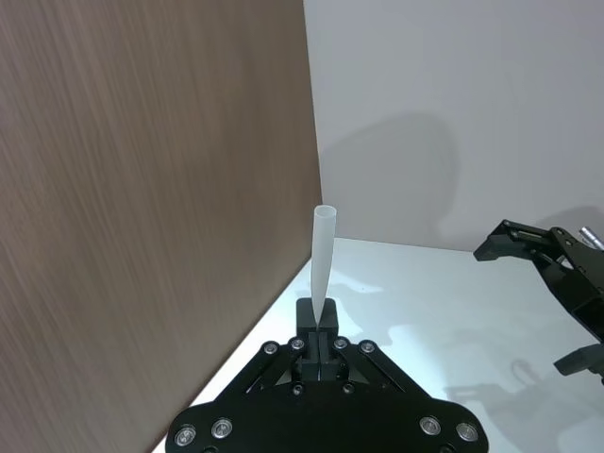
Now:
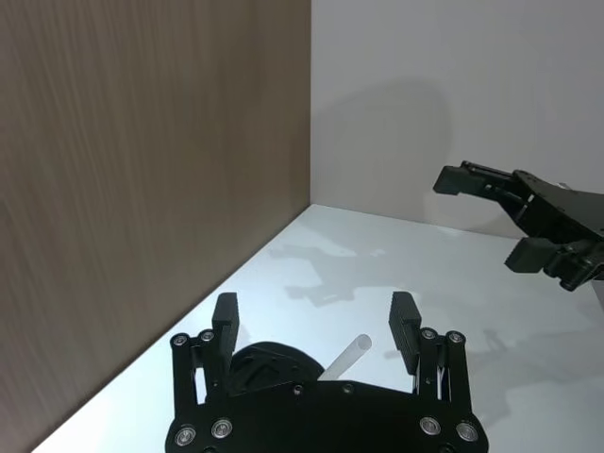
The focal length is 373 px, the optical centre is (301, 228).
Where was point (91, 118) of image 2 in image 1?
[116, 217]
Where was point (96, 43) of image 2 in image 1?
[115, 151]
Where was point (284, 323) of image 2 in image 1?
hidden
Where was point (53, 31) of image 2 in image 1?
[78, 153]
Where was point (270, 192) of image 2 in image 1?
[286, 236]
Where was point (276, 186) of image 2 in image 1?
[291, 229]
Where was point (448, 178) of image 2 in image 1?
moved
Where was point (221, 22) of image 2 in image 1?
[224, 96]
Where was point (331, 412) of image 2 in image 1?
on the gripper
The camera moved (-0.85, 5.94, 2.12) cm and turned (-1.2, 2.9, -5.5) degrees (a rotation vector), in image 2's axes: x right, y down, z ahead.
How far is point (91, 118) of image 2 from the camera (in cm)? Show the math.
In image 1: (116, 217)
Lens distortion: small
With the camera's turn undone = (116, 217) rotated by (1.2, -2.9, 5.5) degrees = (94, 190)
Disparity in y = 190 - 118 = 72 px
Pixels from centre = 190 - 228 = -38 px
Depth = (focal length * move down - pixels from centre * move ahead) / disparity = (373 * 5.94 - (-38) * 2.12) / 72 = (2215.62 - (-80.56)) / 72 = 2296.18 / 72 = 31.9 cm
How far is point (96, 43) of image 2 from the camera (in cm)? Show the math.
In image 1: (115, 151)
Lens distortion: small
With the camera's turn undone = (115, 151) rotated by (1.2, -2.9, 5.5) degrees = (99, 122)
Disparity in y = 122 - 43 = 79 px
Pixels from centre = 122 - 228 = -106 px
Depth = (focal length * move down - pixels from centre * move ahead) / disparity = (373 * 5.94 - (-106) * 2.12) / 79 = (2215.62 - (-224.72)) / 79 = 2440.34 / 79 = 30.9 cm
